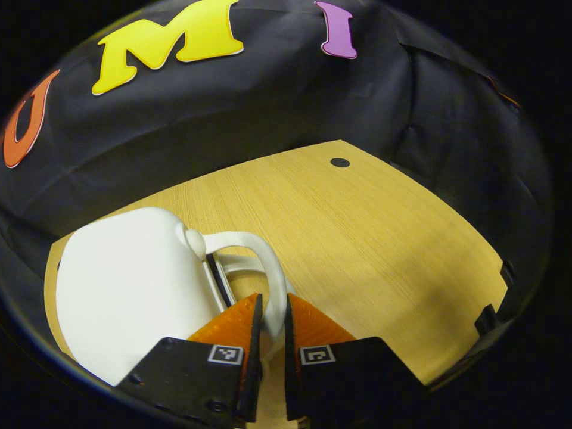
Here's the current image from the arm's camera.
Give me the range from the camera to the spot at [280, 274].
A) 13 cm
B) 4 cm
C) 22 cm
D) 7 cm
A
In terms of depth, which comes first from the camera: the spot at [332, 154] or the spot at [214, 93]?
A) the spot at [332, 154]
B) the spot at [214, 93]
B
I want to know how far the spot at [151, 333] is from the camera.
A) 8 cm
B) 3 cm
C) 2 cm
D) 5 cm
A
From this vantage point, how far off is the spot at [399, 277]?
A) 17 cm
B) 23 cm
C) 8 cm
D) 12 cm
B
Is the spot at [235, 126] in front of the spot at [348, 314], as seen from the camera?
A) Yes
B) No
B
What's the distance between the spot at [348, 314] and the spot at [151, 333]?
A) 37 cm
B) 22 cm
B
